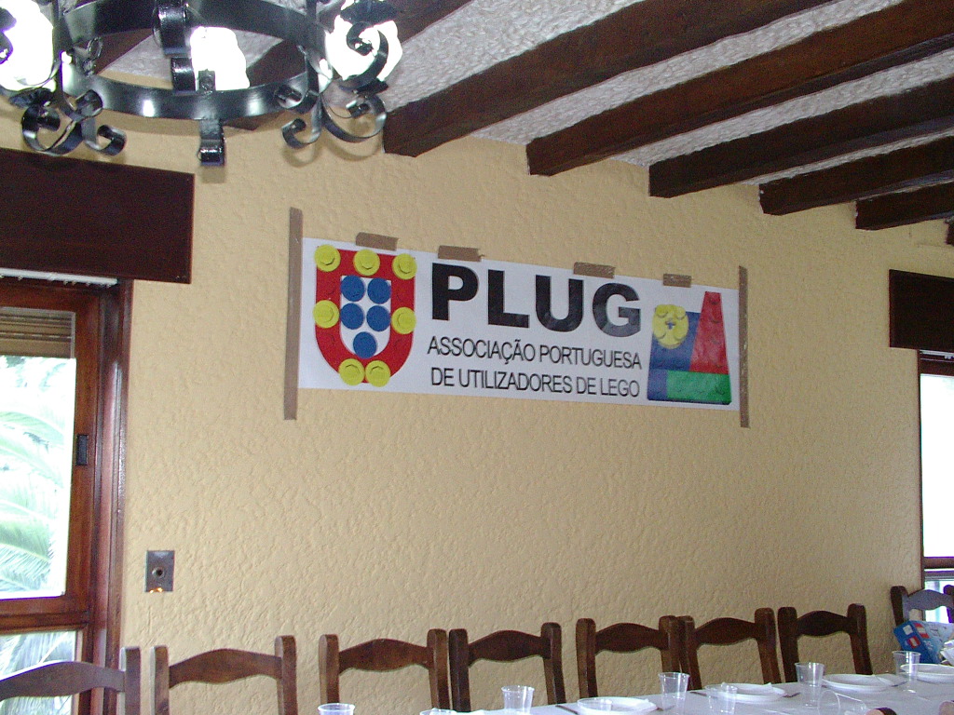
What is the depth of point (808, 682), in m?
3.587
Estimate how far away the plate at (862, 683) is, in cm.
393.6
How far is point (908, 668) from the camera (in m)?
3.863
